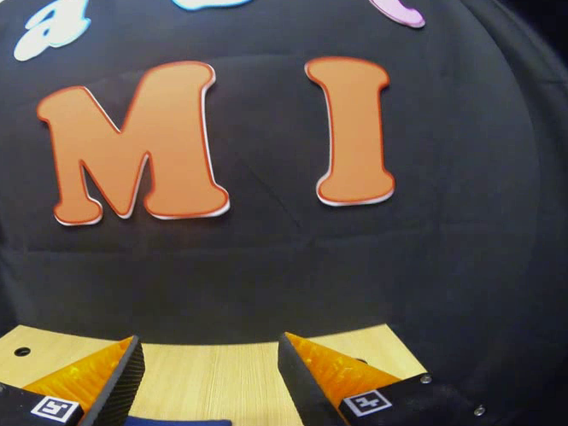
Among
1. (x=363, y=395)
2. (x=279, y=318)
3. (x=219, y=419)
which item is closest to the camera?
(x=363, y=395)

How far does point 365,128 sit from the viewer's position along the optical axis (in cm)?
47.7

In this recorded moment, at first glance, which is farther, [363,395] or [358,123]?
[358,123]

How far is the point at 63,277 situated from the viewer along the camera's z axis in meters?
0.449

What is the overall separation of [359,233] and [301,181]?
167 millimetres

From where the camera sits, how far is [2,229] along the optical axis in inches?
15.39

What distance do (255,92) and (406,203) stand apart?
0.378 metres

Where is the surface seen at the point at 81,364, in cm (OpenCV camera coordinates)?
(-8.4, 8.0, 7.9)

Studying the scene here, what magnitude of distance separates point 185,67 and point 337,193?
1.213 feet

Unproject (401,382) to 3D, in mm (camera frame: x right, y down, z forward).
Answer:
(53, 72, 81)

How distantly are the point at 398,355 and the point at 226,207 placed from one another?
53.0 cm

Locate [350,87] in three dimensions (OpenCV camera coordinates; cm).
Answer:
(14.1, -25.9, 45.5)

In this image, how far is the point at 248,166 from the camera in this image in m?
0.456

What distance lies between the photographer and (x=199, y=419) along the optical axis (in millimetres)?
326

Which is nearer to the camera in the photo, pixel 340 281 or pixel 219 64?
pixel 219 64

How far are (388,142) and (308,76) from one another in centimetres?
20.1

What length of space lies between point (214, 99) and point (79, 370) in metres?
0.457

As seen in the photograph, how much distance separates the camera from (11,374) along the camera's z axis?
0.278 metres

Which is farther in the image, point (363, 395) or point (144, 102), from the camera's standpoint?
point (144, 102)

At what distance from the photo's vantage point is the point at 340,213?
1.669 feet

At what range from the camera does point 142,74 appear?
1.255ft

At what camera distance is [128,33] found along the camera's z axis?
0.356 m

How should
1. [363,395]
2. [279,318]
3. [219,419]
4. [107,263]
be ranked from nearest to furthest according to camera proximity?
[363,395]
[219,419]
[107,263]
[279,318]
